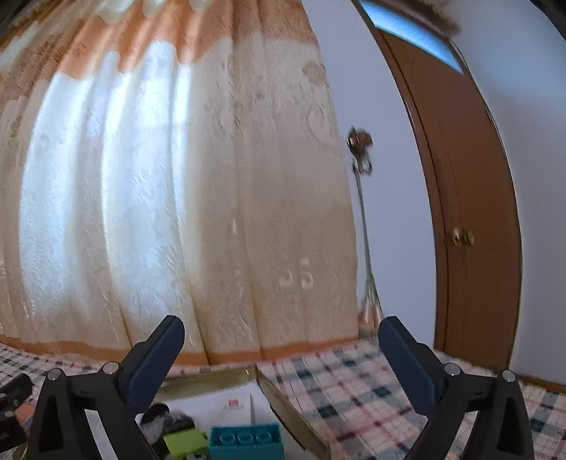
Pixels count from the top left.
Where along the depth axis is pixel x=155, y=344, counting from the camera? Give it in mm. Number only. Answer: 72
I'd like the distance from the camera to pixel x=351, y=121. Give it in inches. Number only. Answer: 22.3
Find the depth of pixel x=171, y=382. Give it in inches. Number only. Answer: 9.5
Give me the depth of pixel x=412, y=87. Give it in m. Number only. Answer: 0.667
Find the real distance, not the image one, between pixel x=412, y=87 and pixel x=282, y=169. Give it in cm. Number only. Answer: 69.9
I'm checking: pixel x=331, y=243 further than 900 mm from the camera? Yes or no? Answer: No.
